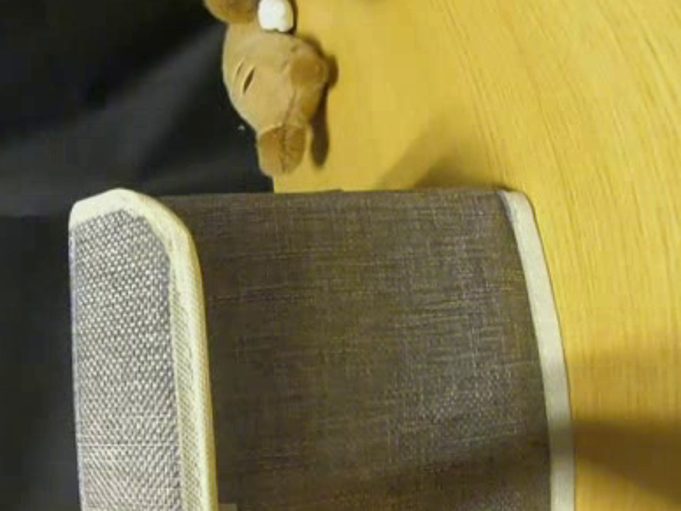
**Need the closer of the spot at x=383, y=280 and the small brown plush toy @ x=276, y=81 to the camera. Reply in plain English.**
The nearer one is the spot at x=383, y=280.

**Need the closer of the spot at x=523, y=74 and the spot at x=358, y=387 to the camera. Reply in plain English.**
The nearer one is the spot at x=358, y=387.

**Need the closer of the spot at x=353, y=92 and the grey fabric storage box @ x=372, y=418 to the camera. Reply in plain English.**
The nearer one is the grey fabric storage box @ x=372, y=418.

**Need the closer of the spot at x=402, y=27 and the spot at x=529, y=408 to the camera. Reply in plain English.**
The nearer one is the spot at x=529, y=408.

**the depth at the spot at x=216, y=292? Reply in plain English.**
Close to 18 centimeters.

